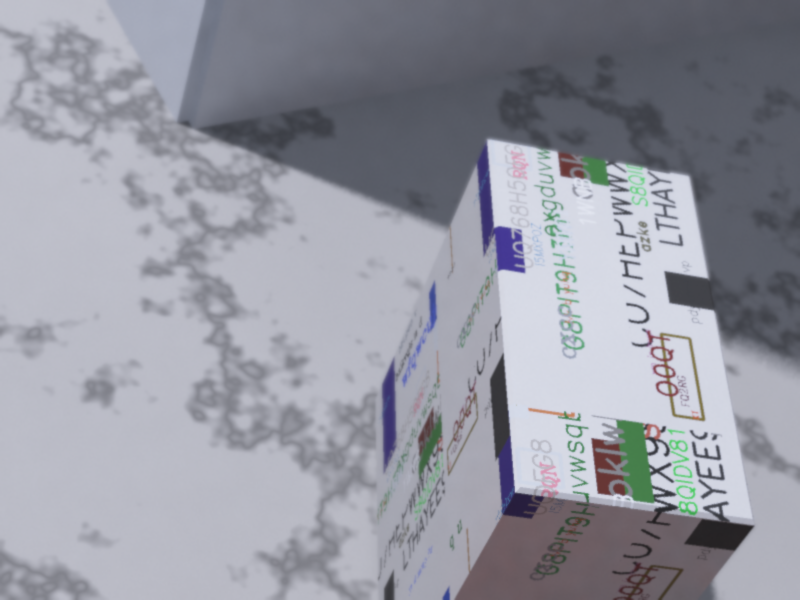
depth check: the point at (673, 38) vs the box at (561, 396), which is farther -> The point at (673, 38).
what depth is the point at (13, 367) at
[meters] -> 0.412 m.
Tell which is farther away: the point at (560, 45) or the point at (711, 567). -> The point at (560, 45).
I'd like the distance from the camera to the point at (633, 389). [meters] -> 0.328 m.
is the point at (596, 146) further away than 0.24 m from cam
Reply YES or NO. -> YES.
What's the z-distance of the point at (745, 403) from the camera, in meters? -> 0.470 m.
Next, the distance between the point at (711, 567) and the box at (561, 396). [meters] -> 0.045 m.
